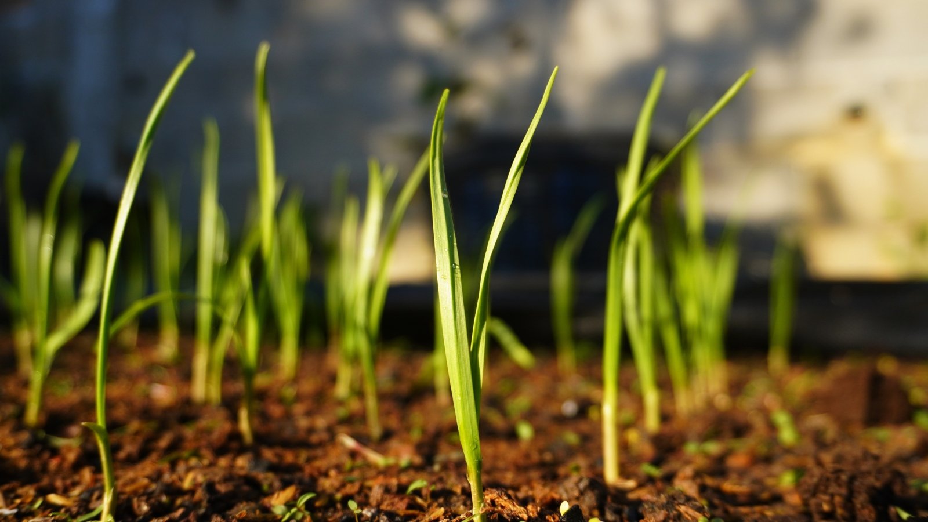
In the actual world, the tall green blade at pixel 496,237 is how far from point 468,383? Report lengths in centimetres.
3.9 cm
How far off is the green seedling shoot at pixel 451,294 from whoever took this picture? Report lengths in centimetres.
19.7 cm
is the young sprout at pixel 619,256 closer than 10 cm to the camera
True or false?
False
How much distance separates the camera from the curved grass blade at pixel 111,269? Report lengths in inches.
8.4 in
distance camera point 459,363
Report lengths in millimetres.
199 mm
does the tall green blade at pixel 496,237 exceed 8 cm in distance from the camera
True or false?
True
